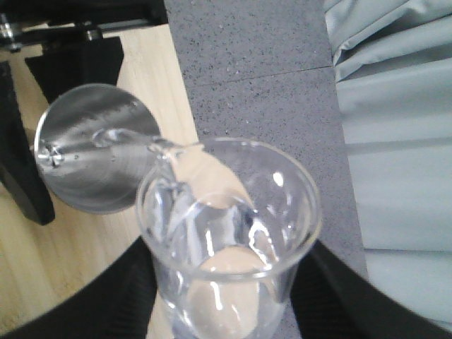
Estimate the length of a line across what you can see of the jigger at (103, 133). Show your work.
Physical span: about 4.3 cm
Endpoints: (62, 200), (129, 94)
Span in pixels = sqrt((129 - 62)^2 + (200 - 94)^2) = 125 px
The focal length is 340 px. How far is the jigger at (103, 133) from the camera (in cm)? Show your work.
Depth = focal length * physical span / span in pixels = 340 * 4.3 / 125 = 11.7 cm
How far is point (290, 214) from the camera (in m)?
0.242
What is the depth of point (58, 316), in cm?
6.9
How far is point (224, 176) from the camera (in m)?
0.120
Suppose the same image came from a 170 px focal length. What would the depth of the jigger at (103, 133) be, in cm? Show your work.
Depth = focal length * physical span / span in pixels = 170 * 4.3 / 125 = 5.8 cm
